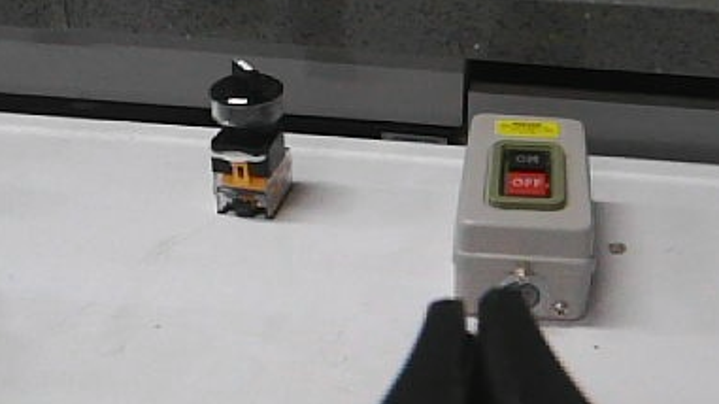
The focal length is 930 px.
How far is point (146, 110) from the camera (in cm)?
55.5
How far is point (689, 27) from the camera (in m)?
0.485
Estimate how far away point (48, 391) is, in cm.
35.4
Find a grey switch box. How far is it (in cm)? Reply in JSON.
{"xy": [525, 219], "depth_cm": 38.1}
